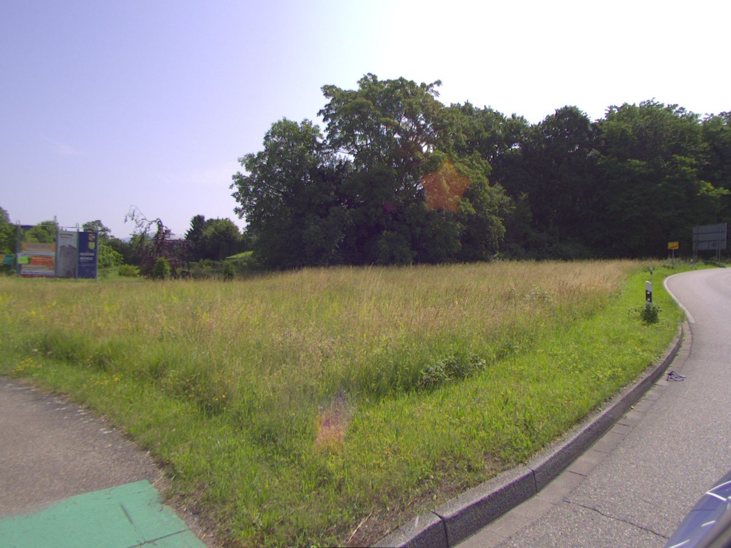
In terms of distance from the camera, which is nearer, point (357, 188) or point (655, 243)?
point (357, 188)

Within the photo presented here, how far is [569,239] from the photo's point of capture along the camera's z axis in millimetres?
63179

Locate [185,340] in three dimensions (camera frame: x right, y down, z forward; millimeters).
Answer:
(-2860, 1013, 7148)

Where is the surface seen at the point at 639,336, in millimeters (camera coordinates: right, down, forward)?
(5023, 1109, 8450)

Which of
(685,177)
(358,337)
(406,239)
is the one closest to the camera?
(358,337)

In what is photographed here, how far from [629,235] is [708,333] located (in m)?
57.7

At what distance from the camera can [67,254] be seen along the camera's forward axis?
118 ft

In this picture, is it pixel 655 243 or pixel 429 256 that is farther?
pixel 655 243

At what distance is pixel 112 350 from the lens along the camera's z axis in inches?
248

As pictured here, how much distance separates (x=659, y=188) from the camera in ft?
199

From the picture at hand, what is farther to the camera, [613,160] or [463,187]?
[613,160]

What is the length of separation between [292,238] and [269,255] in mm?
2956

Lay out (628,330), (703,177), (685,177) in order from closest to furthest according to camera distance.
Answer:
(628,330) < (685,177) < (703,177)

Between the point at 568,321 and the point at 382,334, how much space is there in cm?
539

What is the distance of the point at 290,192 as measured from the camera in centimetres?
4497

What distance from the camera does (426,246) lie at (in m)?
42.9

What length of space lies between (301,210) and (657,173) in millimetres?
48079

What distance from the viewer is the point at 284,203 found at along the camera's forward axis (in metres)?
46.6

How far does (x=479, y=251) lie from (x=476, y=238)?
1.73m

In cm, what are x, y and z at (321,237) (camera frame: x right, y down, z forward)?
(-394, -315, 4065)

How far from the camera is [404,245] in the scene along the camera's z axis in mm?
41292

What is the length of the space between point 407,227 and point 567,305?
31499 millimetres

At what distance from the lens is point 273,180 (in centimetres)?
4526
